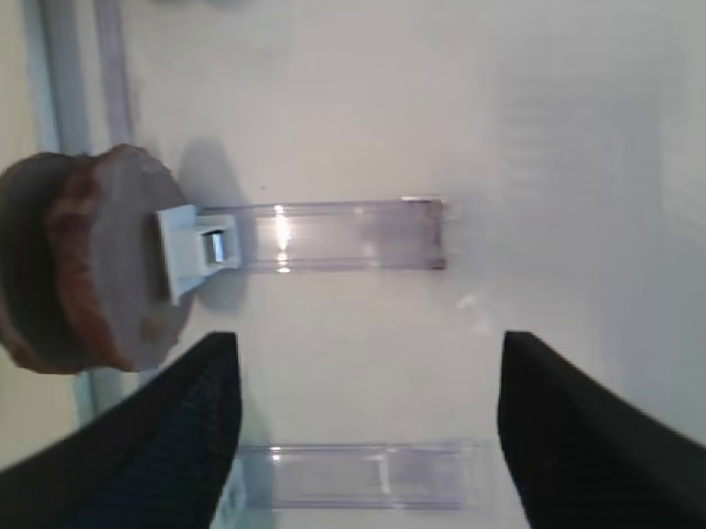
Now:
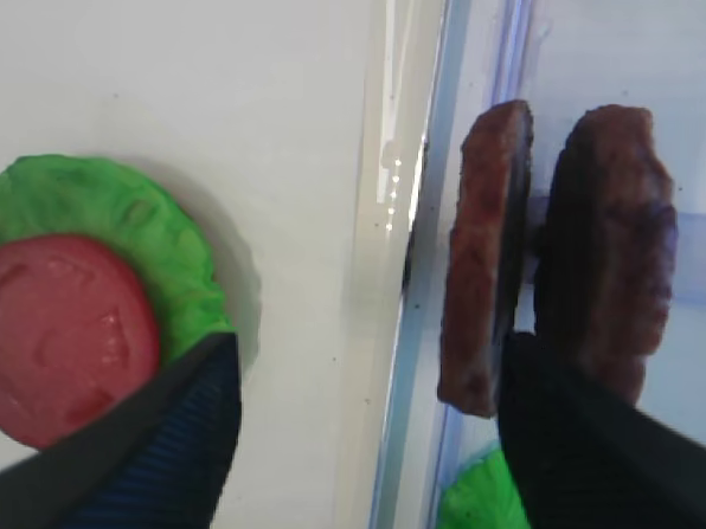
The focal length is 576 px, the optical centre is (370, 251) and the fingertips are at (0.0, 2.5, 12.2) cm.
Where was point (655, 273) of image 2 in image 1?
[71, 259]
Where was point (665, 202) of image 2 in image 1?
[77, 213]
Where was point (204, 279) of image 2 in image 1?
out of view
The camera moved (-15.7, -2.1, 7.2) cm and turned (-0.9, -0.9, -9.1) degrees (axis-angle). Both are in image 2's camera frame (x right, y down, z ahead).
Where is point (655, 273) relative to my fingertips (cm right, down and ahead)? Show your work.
Match in image 1: (71, 259)
Lens distortion: small
Without the rotation = (71, 259) rotated by (0.9, 0.9, 9.1) degrees = (85, 204)
Shift in x = 85 − 655 = -570 px
Pixels from centre = 85 − 370 = -285 px
Depth = (focal length × move right − pixels from centre × move ahead) ÷ shift = (576 × (-15.7) − (-285) × 7.2) ÷ (-570) = (-9043.2 − (-2052)) ÷ (-570) = -6991.2 ÷ (-570) = 12.3 cm
Right of the camera = (x − centre x) × depth ÷ focal length = (655 − 370) × 12.3 ÷ 576 = 6.1 cm
Down from the camera = (y − centre y) × depth ÷ focal length = (273 − 251) × 12.3 ÷ 576 = 0.5 cm
Offset = (right, down, depth) − fingertips = (6.1, 0.5, 12.3) − (0.0, 2.5, 12.2) = (6.1, -2.0, 0.1) cm
Is that point where the fingertips would close? no
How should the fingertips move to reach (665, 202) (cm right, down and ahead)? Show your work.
Match in image 1: (77, 213)
Lens distortion: small
Without the rotation = (77, 213) rotated by (0.9, 0.9, 9.1) degrees = (98, 159)
Shift in x = 98 − 665 = -567 px
Pixels from centre = 98 − 370 = -272 px
Depth = (focal length × move right − pixels from centre × move ahead) ÷ shift = (576 × (-15.7) − (-272) × 7.2) ÷ (-567) = (-9043.2 − (-1958.4)) ÷ (-567) = -7084.8 ÷ (-567) = 12.5 cm
Right of the camera = (x − centre x) × depth ÷ focal length = (665 − 370) × 12.5 ÷ 576 = 6.4 cm
Down from the camera = (y − centre y) × depth ÷ focal length = (202 − 251) × 12.5 ÷ 576 = -1.1 cm
Offset = (right, down, depth) − fingertips = (6.4, -1.1, 12.5) − (0.0, 2.5, 12.2) = (6.4, -3.6, 0.3) cm
Is that point where the fingertips would close? no
